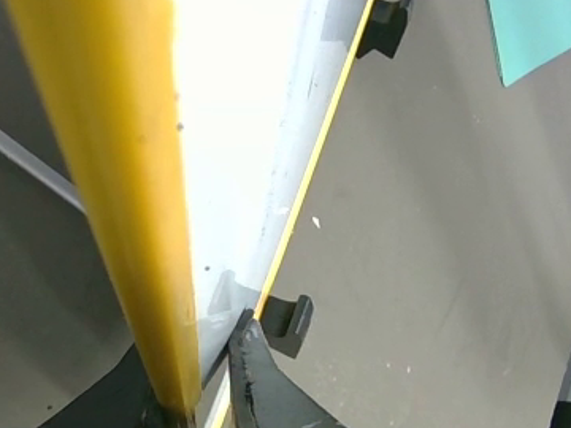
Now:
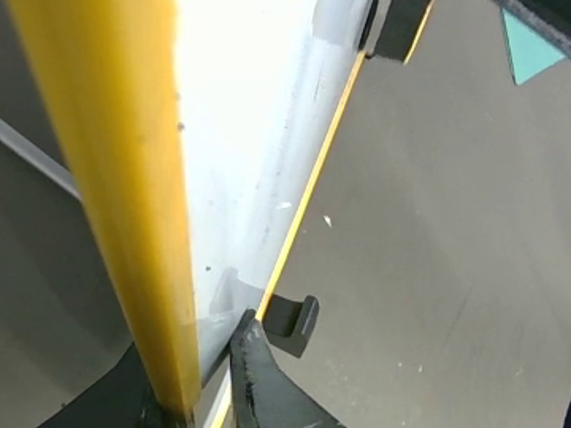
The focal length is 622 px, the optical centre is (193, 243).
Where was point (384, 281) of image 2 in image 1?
[373, 282]
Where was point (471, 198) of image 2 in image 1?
[460, 199]
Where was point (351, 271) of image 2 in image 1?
[339, 272]
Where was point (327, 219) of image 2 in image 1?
[315, 220]
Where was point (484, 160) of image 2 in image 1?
[472, 161]
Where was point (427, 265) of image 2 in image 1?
[415, 266]
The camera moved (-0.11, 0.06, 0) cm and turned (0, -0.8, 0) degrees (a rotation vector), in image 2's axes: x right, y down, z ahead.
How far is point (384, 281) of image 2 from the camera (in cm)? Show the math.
In image 1: (373, 282)
Lens distortion: small
Corrected for the turn = (373, 282) rotated by (0, 0.8, 0) degrees = (382, 282)
Disparity in x = 382 - 384 = -2 px, too small to triangulate
Depth by eye ≈ 28.2 cm
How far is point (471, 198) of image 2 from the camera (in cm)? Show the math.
In image 1: (460, 199)
Lens distortion: small
Corrected for the turn = (460, 199) rotated by (0, 0.8, 0) degrees = (470, 199)
Disparity in x = 470 - 471 = -1 px, too small to triangulate
Depth by eye ≈ 33.9 cm
